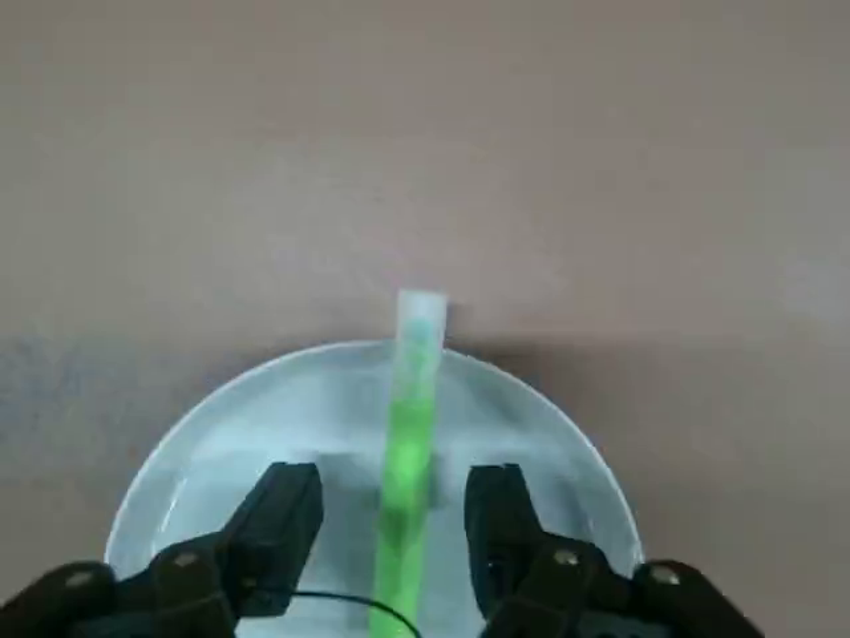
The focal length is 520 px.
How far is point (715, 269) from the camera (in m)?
0.199
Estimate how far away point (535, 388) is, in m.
0.196
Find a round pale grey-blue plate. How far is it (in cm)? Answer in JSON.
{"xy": [311, 406], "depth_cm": 18.7}
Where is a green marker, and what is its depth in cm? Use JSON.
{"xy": [420, 328], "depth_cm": 17.5}
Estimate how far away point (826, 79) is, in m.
0.201
